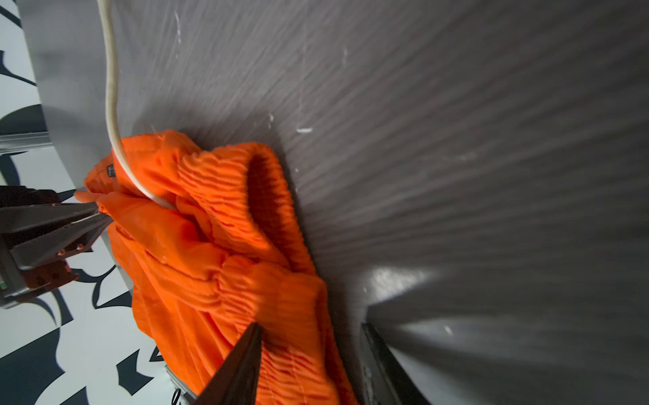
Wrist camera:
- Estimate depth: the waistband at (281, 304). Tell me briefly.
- Roughly 9.0 cm from the viewpoint.
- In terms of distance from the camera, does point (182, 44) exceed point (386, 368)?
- yes
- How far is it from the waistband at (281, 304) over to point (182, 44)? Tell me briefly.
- Close to 12.3 cm.
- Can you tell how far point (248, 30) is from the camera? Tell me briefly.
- Looks like 8.2 cm.
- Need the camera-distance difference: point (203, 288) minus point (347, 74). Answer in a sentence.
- Point (203, 288) is 4.3 cm farther back.
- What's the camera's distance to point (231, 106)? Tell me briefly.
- Depth: 10.2 cm.
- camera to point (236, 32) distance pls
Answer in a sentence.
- The camera is 8.6 cm from point (236, 32).
